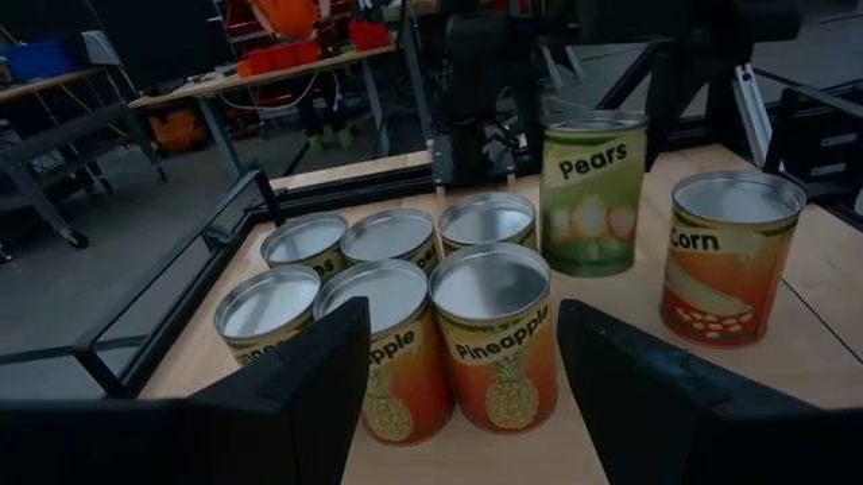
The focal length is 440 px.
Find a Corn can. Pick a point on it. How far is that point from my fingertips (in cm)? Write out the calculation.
Where the fingertips would meet: pixel (475, 323), depth ≈ 11.0 cm
Corn can: pixel (728, 256), depth ≈ 25.4 cm
Forward = object depth - fingertip depth = 25.4 - 11.0 = 14.4 cm
Right of the fingertips ≈ 16.2 cm
Down from the fingertips ≈ -1.3 cm
Straight-line distance = √(forward² + right² + down²) = √(14.4² + 16.2² + (-1.3)²) = 21.7 cm
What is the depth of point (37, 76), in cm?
302.7
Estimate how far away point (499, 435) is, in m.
0.27
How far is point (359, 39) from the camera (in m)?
2.94
